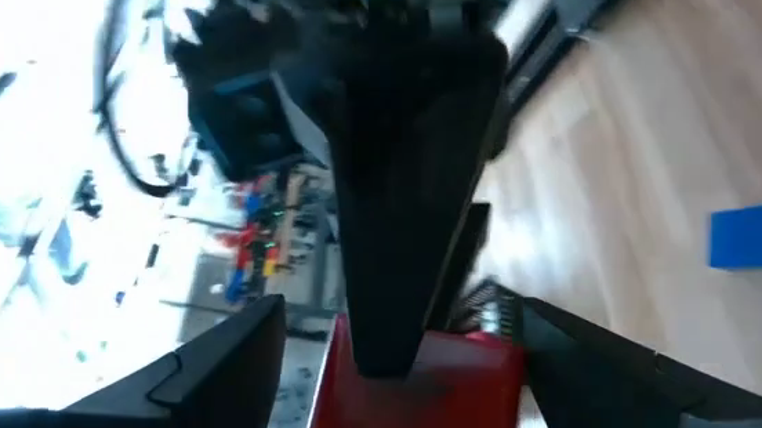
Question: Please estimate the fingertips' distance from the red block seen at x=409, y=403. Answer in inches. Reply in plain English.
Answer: Approximately 0.8 in.

